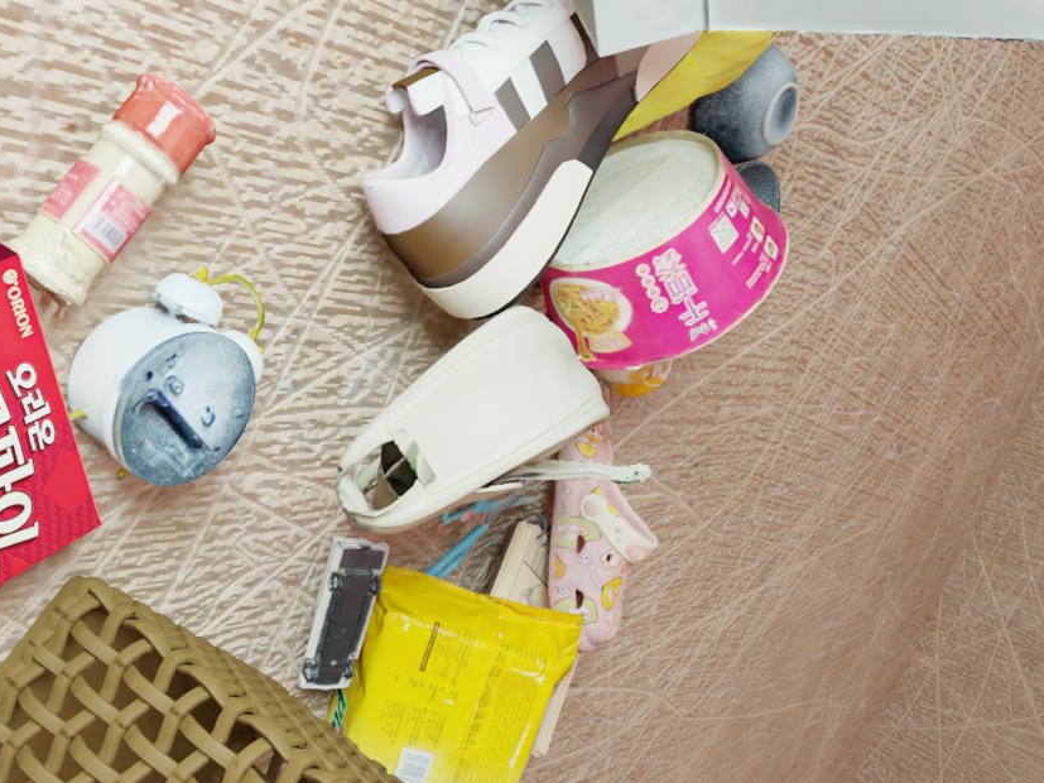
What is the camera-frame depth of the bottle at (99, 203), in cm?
52.0
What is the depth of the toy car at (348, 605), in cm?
79.4
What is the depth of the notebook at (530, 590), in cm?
99.9
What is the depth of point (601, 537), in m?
0.909
